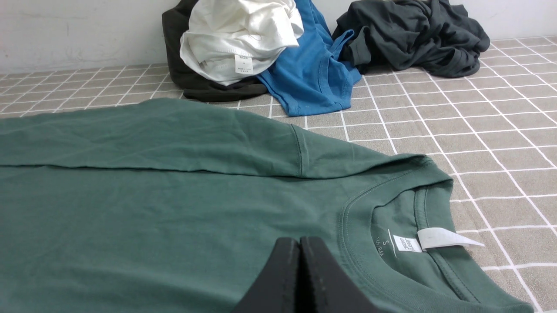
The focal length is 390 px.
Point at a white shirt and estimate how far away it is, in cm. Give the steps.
Position in the image: (250, 28)
Edge pixels: (180, 42), (297, 42)
Span in pixels = 297 - 180 = 117 px
Actual span ~ 17.7 cm
Depth = focal length * actual span / span in pixels = 390 * 17.7 / 117 = 59.0 cm
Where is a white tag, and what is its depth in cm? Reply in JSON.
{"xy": [244, 63], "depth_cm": 57.1}
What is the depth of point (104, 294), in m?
0.300
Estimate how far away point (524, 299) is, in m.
0.271
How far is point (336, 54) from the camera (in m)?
0.610
